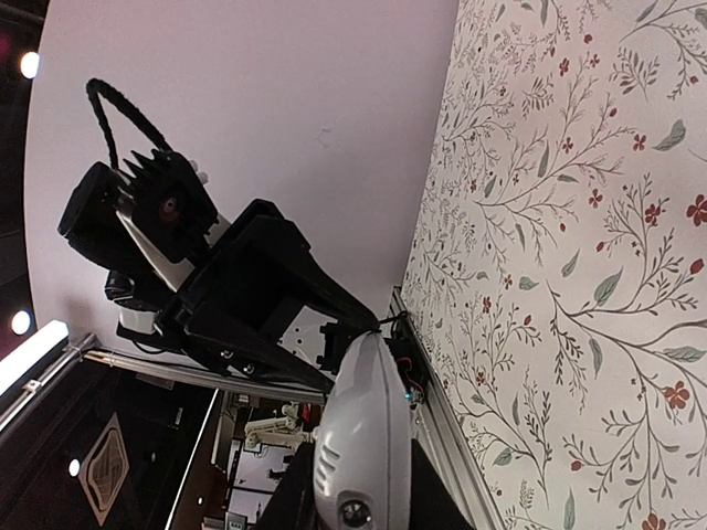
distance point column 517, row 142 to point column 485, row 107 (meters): 0.119
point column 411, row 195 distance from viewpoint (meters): 0.745
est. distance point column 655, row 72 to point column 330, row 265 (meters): 0.677
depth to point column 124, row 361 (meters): 0.795
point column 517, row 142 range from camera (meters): 0.354
